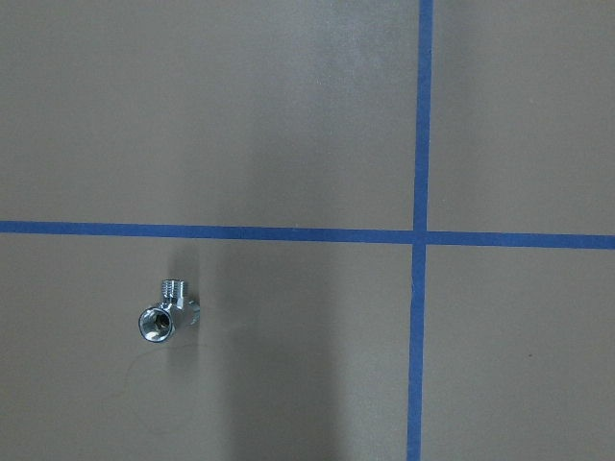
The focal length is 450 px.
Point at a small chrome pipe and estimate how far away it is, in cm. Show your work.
Position in the image: (176, 312)
Endpoints: (139, 325), (186, 297)
Span in pixels = √((186 − 139)² + (325 − 297)²) = 55 px
Real span ≈ 3.9 cm
Depth = focal length × real span ÷ span in pixels = 450 × 3.9 ÷ 55 = 31.9 cm
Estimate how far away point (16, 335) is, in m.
0.372
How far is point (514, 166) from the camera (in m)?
0.334
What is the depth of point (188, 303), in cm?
34.0
